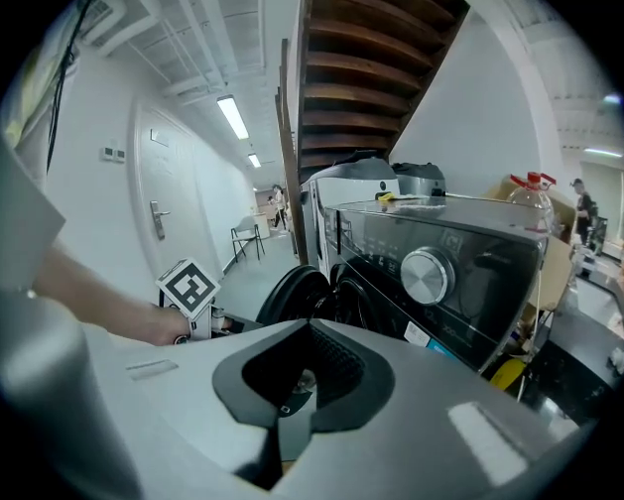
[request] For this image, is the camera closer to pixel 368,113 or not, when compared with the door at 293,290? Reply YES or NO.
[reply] NO
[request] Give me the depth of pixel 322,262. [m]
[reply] The camera is 1.03 metres from pixel 322,262.
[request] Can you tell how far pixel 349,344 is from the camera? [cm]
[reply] It's 7 centimetres away.
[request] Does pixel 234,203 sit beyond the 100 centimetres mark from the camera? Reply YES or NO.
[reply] YES
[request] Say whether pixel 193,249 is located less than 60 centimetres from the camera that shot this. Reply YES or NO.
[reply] NO
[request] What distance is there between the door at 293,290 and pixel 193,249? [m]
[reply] Just about 1.87 metres.
